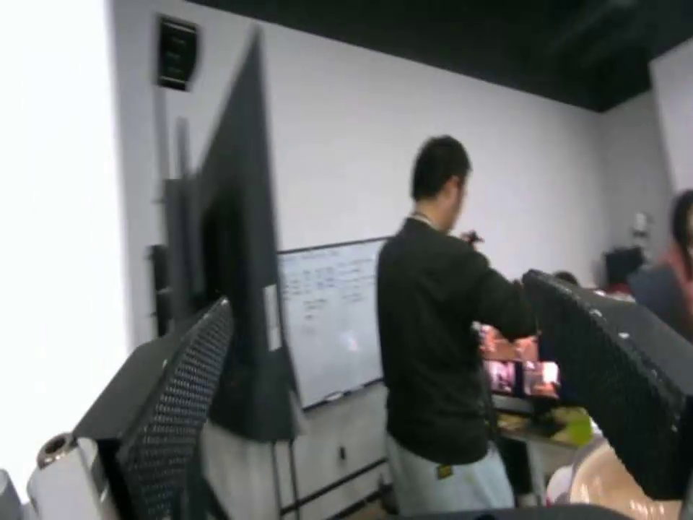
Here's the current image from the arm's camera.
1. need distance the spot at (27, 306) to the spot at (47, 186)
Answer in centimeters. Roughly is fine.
Straight line: 12 cm.
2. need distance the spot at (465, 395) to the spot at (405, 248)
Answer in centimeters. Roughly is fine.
Straight line: 39 cm.
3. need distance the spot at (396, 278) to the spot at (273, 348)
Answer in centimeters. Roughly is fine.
Straight line: 64 cm.
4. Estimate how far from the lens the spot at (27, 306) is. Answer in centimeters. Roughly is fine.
I'd say 46 cm.
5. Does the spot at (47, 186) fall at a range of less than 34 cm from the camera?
no
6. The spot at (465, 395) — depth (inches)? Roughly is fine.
I'd estimate 43 in.
